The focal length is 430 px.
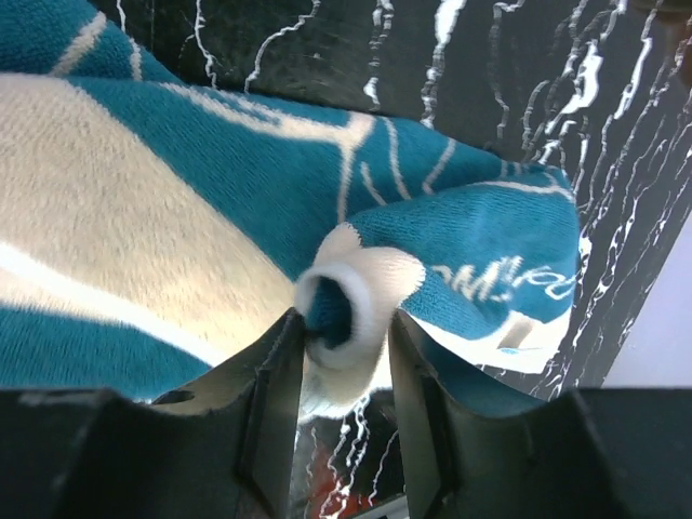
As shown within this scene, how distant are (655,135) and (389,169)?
0.915 ft

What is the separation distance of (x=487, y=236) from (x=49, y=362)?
0.198 m

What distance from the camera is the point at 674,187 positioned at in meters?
0.394

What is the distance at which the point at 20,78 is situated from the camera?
107mm

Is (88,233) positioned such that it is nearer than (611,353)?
Yes

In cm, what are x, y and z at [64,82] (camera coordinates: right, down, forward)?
(-7.6, -4.8, 11.1)

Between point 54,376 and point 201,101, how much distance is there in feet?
0.405

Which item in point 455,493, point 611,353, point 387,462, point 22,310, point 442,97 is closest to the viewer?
point 455,493

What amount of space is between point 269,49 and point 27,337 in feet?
0.476

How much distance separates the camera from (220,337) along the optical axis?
176 mm

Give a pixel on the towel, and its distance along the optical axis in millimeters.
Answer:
(433,207), 186 millimeters

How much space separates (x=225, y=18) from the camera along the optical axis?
0.502 feet

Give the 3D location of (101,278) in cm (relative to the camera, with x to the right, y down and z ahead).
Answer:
(-8.2, 0.5, 13.8)

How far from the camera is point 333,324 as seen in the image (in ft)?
0.475

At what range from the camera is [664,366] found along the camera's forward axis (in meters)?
0.526

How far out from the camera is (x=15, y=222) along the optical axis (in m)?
0.116

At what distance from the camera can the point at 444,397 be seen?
2.94 inches

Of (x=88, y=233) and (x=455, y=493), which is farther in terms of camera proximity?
(x=88, y=233)
